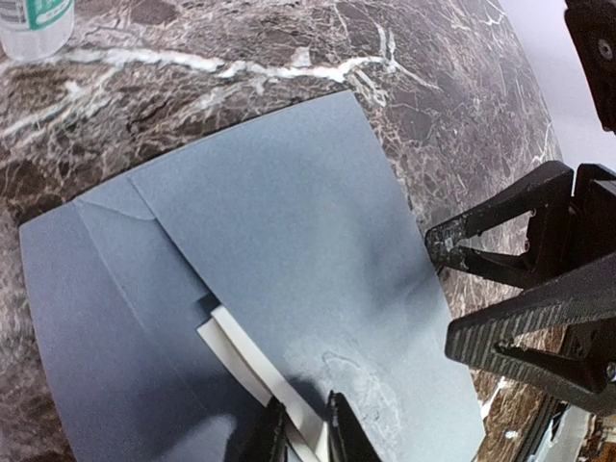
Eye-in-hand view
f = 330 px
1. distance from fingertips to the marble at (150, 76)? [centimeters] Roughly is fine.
11 centimeters
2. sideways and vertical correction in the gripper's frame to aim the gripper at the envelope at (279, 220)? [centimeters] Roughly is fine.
1 centimeter to the left, 5 centimeters up
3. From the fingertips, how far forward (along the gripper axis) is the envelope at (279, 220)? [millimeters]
31 millimeters
